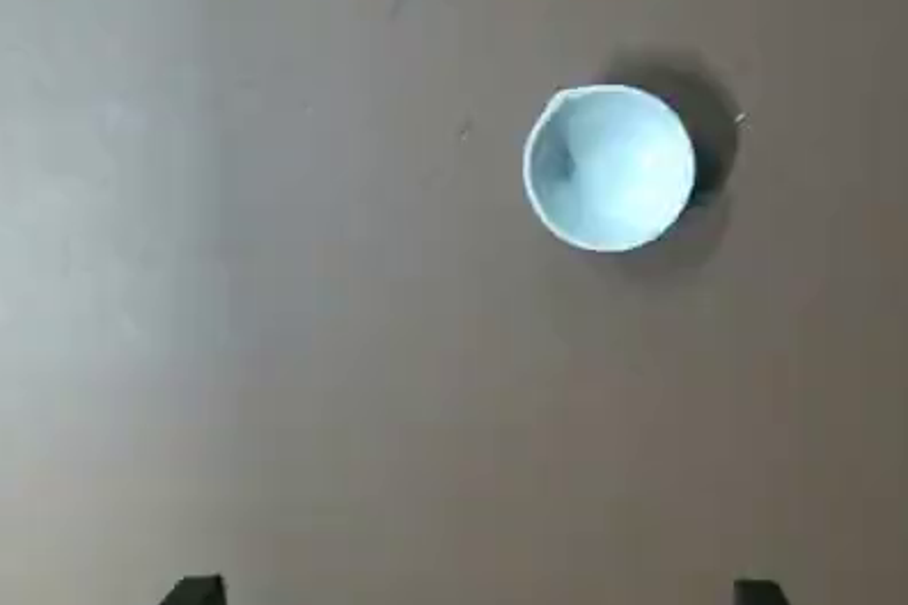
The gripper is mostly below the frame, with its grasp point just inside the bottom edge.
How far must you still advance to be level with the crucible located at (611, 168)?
Around 8.5 inches to go.
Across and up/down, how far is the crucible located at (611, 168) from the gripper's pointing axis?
Move the gripper 1.5 inches right and 3.0 inches up.
